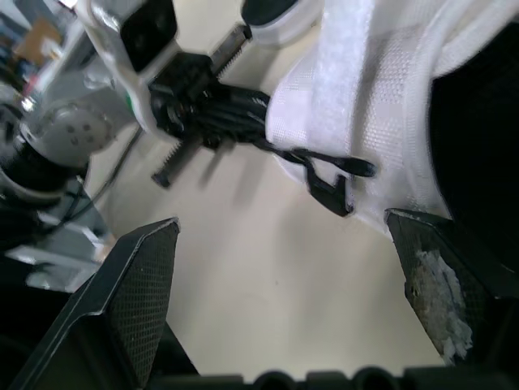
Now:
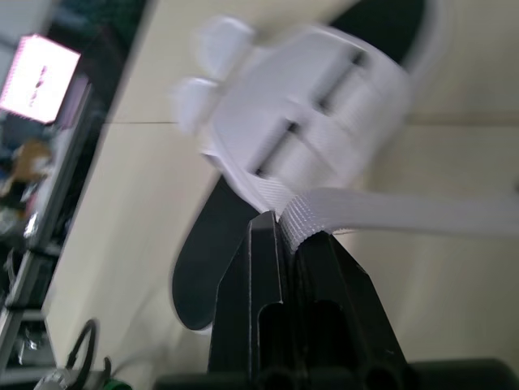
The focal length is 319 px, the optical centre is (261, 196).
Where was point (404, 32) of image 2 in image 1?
out of view
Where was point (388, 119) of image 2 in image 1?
out of view
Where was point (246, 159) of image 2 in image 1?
out of view
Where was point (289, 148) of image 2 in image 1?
out of view
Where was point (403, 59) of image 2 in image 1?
out of view
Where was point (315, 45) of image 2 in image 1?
out of view
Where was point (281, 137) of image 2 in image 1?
out of view
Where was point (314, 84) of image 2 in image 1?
out of view
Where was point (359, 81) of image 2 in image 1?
out of view
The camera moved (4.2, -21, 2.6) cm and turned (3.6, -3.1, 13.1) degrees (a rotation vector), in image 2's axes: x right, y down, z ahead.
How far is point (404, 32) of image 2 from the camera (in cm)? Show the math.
Match in image 1: out of view, so can't triangulate
Depth ~ 15.9 cm
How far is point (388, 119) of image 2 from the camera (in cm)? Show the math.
Match in image 1: out of view, so can't triangulate
Depth ~ 16.0 cm
